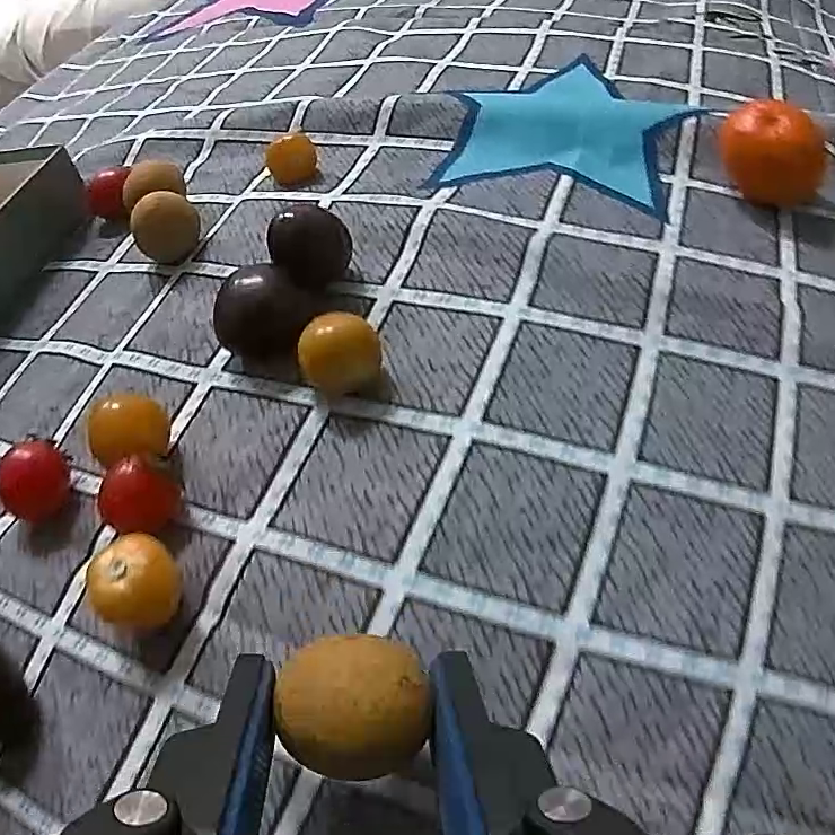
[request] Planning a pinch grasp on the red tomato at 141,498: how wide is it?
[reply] approx. 20 millimetres
